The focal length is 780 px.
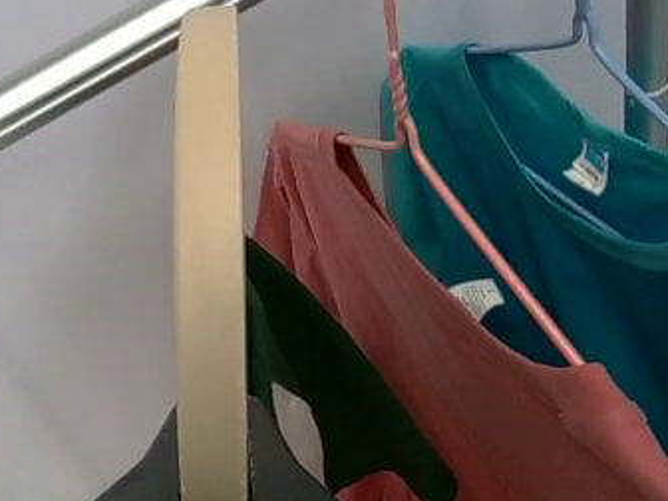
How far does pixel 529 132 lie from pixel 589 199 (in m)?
0.056

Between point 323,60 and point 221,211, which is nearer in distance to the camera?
point 221,211

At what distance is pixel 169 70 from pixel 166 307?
20.7 centimetres

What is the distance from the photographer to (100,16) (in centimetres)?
49.1

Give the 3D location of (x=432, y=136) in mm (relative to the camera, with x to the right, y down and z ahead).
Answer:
(66, -78, 563)

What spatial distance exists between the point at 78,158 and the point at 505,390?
1.133 ft

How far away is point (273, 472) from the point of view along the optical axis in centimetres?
10.7

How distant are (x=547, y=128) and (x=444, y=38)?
0.552 feet

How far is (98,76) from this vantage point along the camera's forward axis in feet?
0.843

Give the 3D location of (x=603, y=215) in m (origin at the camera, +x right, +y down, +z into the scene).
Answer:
(0.138, -0.017, 0.425)

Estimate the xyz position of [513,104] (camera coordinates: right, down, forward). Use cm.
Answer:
(10.0, -8.2, 46.6)

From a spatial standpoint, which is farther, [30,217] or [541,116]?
[30,217]

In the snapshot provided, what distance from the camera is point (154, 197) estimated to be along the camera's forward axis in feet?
1.909

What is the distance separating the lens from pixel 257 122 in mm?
576

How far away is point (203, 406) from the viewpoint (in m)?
0.081

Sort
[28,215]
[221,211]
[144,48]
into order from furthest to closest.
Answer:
[28,215], [144,48], [221,211]

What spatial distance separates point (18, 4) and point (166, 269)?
23.2 cm

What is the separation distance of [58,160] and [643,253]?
376 millimetres

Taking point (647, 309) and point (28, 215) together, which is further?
point (28, 215)

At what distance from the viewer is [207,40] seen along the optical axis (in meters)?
0.089

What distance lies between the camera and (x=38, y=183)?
543 mm

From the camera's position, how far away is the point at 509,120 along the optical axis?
472mm

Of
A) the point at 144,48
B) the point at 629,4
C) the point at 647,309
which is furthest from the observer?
the point at 647,309
